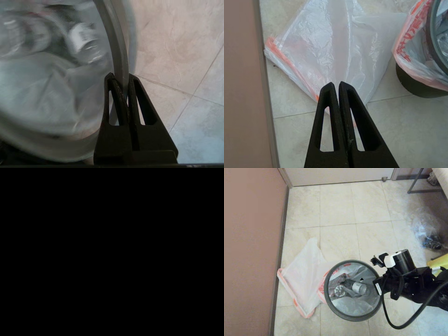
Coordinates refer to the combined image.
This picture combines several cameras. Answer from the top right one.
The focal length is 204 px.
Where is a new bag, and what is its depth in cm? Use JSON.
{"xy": [332, 45], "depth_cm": 65.1}
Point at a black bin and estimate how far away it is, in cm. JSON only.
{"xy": [415, 87], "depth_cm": 60.5}
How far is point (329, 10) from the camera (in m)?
0.64
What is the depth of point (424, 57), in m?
0.42
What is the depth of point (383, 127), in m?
0.64
